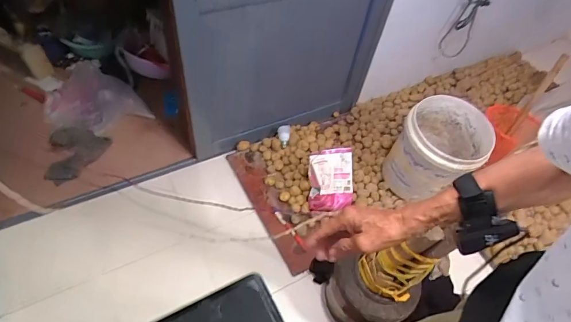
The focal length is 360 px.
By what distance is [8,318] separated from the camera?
1090 mm

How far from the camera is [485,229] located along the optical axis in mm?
428

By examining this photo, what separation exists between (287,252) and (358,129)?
693 millimetres

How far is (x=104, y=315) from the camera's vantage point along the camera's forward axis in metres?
1.269

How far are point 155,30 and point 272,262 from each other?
1.286 m

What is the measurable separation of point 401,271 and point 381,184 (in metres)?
0.638

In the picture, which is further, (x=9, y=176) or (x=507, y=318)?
(x=9, y=176)

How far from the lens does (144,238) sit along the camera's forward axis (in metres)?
1.328

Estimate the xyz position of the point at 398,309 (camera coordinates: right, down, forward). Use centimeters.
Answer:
(31.0, 40.5, 98.3)

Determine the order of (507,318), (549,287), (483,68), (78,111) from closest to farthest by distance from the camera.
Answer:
(549,287), (507,318), (78,111), (483,68)

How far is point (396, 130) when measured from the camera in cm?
169.2

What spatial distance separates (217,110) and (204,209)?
1.569 feet

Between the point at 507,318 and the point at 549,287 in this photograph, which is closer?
the point at 549,287

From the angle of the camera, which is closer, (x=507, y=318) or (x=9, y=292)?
(x=507, y=318)

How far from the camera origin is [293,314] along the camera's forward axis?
119.5cm

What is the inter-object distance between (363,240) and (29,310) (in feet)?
3.882

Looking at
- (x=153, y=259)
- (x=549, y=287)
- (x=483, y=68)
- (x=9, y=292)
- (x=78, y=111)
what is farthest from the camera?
(x=483, y=68)

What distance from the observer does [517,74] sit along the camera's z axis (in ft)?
6.186

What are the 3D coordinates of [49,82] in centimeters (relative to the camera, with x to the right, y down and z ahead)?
(-111.1, -36.9, 169.5)

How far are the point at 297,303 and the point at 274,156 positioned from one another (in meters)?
0.627

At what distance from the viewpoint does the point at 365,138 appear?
1637mm

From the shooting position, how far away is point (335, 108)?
173.5cm

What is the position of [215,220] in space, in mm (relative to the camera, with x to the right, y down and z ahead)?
(-267, 225, 1364)
